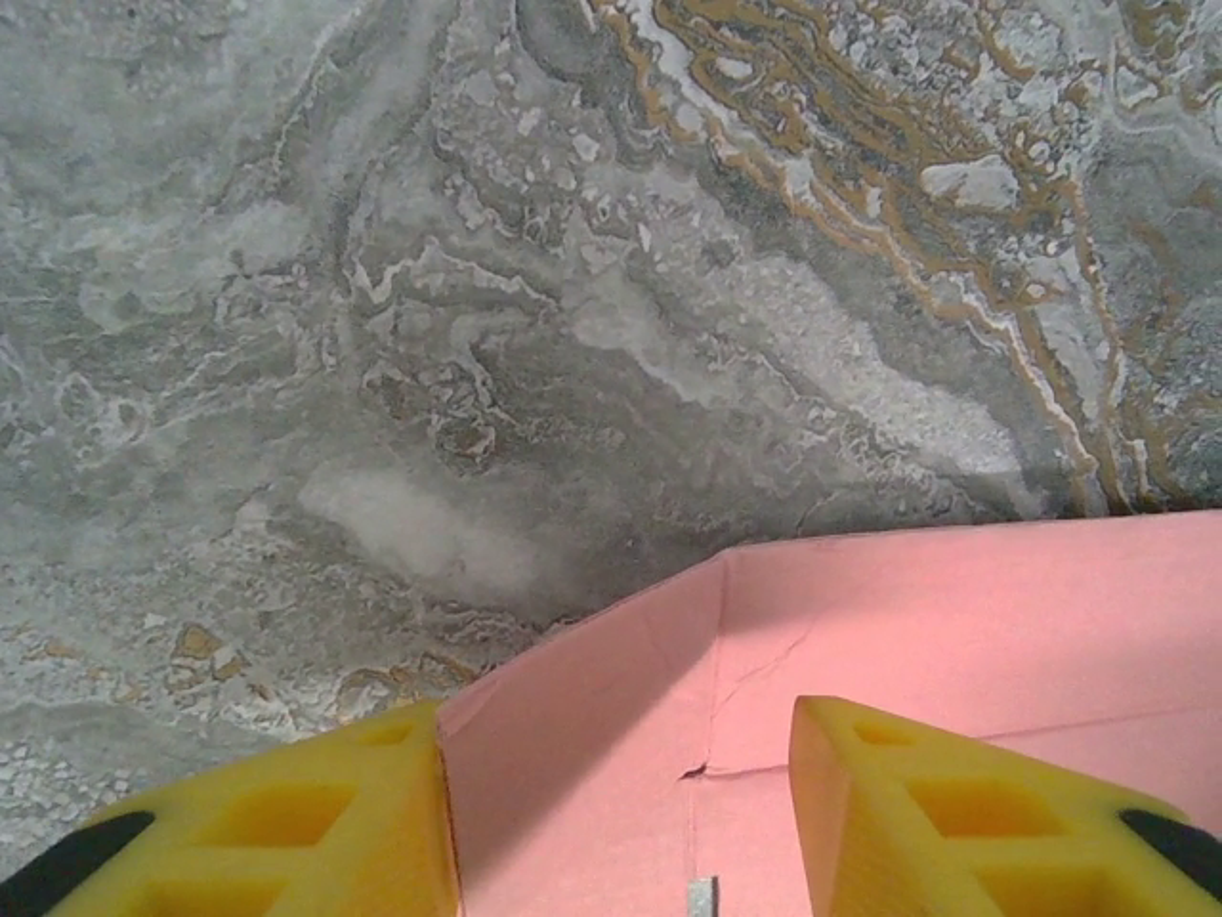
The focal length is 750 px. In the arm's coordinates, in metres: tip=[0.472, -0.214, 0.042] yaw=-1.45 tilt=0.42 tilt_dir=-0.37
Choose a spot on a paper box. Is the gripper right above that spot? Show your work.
Paper box: pixel (575, 747)
Going straight down, the gripper lands at: (608, 694)
Gap right in the picture ≈ -0.005 m
Gap up in the picture ≈ -0.007 m
Picture right, in the arm's axes = (cos(yaw), sin(yaw)) = (cos(-1.45), sin(-1.45)) = (0.121, -0.993)
Picture up, in the arm's axes = (-sin(yaw), cos(yaw)) = (0.993, 0.121)
Move = gap right × picture right + gap up × picture up = -0.005 × (0.121, -0.993) + (-0.007) × (0.993, 0.121) = (-0.008, 0.004) m
Target = tip + move = (0.472, -0.214) + (-0.008, 0.004) = (0.464, -0.210) m
Distance to move = √((-0.008)² + 0.004²) = 0.009 m
Lined up (within 0.02 m)? 0.009 < 0.02, so yes
